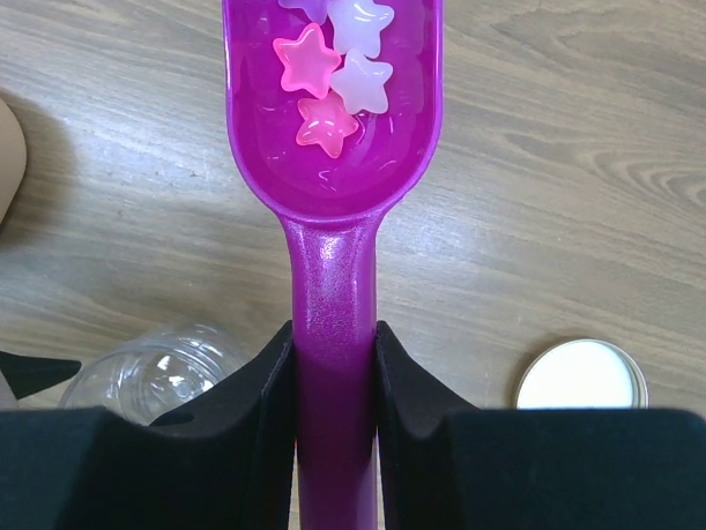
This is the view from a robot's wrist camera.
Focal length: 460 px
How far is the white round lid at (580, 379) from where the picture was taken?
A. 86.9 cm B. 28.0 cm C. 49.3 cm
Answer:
B
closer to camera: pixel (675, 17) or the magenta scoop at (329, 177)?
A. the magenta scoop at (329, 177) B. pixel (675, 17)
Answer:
A
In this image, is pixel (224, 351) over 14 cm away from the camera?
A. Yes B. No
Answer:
A
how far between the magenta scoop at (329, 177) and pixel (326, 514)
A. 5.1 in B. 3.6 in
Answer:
B
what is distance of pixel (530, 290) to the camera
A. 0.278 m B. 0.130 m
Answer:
A
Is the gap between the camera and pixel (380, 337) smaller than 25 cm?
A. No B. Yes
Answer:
B
